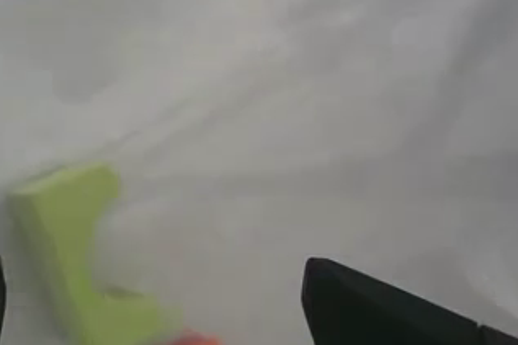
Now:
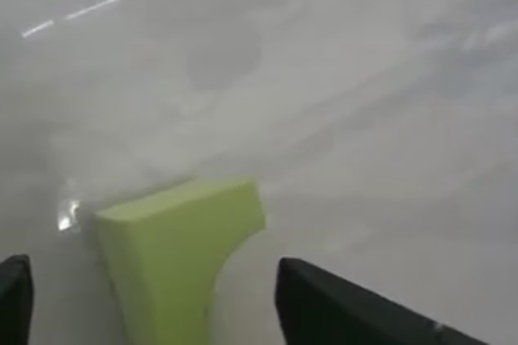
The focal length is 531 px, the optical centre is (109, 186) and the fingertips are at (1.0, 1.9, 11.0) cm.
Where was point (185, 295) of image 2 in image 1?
[79, 245]
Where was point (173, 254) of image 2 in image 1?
[62, 212]
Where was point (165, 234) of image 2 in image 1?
[59, 203]
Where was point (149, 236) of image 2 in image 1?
[48, 205]
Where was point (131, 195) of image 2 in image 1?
[30, 179]
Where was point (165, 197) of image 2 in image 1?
[55, 178]
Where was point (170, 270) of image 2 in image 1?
[66, 228]
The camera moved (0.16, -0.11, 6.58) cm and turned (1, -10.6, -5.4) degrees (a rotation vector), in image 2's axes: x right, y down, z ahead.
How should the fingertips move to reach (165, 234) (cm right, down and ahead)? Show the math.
Same point in image 1: (59, 203)
Lens distortion: small
With the camera's turn undone = (59, 203) rotated by (-1, 10.6, 5.4) degrees = (156, 212)
Parallax in y = 212 − 234 = -22 px
Pixels from centre = 212 − 186 = 26 px
Depth = (focal length × move down − pixels from centre × move ahead) ÷ parallax = (531 × (-0.11) − 26 × 6.58) ÷ (-22) = (-58.41 − 171.08) ÷ (-22) = -229.49 ÷ (-22) = 10.4 cm
Right of the camera = (x − centre x) × depth ÷ focal length = (165 − 109) × 10.4 ÷ 531 = 1.1 cm
Down from the camera = (y − centre y) × depth ÷ focal length = (234 − 186) × 10.4 ÷ 531 = 0.9 cm
From the fingertips = (right, down, depth) − fingertips = (1.1, 0.9, 10.4) − (1.0, 1.9, 11.0) = (0.1, -1.0, -0.6) cm
Between the fingers? maybe
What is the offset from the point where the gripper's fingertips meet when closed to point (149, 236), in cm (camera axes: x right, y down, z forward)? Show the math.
Same point in image 1: (48, 205)
Lens distortion: small
With the camera's turn undone = (48, 205) rotated by (-1, 10.6, 5.4) degrees = (144, 213)
Parallax in y = 213 − 236 = -23 px
Pixels from centre = 213 − 186 = 27 px
Depth = (focal length × move down − pixels from centre × move ahead) ÷ parallax = (531 × (-0.11) − 27 × 6.58) ÷ (-23) = (-58.41 − 177.66) ÷ (-23) = -236.07 ÷ (-23) = 10.3 cm
Right of the camera = (x − centre x) × depth ÷ focal length = (149 − 109) × 10.3 ÷ 531 = 0.8 cm
Down from the camera = (y − centre y) × depth ÷ focal length = (236 − 186) × 10.3 ÷ 531 = 1.0 cm
From the fingertips = (right, down, depth) − fingertips = (0.8, 1.0, 10.3) − (1.0, 1.9, 11.0) = (-0.2, -0.9, -0.7) cm
Between the fingers? maybe
